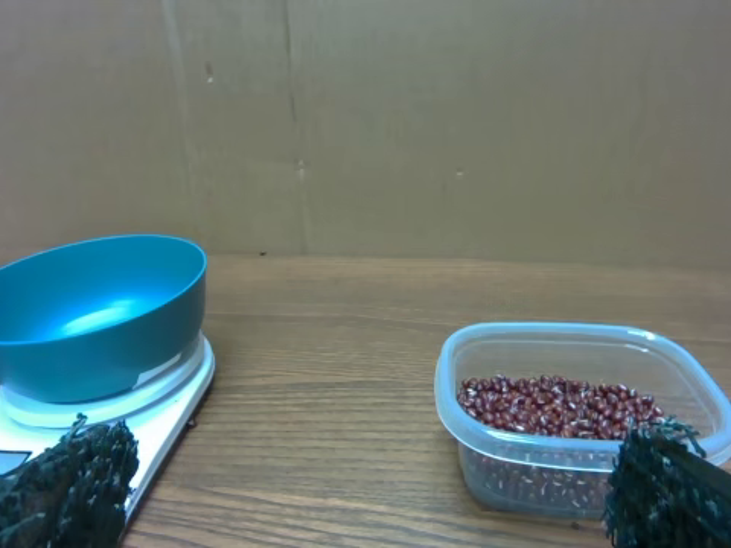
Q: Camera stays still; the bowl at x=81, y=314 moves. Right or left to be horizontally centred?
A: right
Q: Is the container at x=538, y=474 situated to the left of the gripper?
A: no
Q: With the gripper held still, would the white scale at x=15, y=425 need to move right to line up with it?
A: yes
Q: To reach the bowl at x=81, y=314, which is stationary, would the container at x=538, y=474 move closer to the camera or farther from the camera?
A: farther
